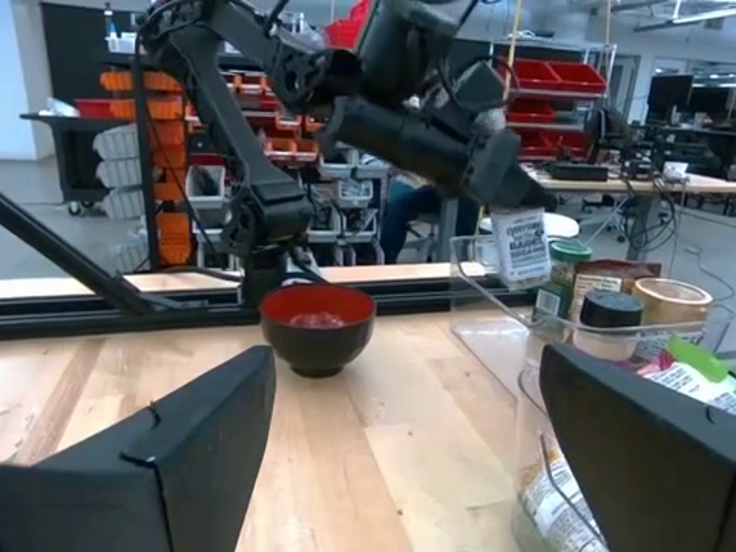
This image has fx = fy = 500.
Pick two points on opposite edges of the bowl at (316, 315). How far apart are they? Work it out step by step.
Actual size ≈ 10.2 cm
Edge pixels: (262, 330), (371, 330)
Size in the image = 371 − 262 = 109 px
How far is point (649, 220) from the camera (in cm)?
295.1
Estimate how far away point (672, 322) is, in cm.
40.2
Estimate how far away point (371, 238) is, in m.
2.42
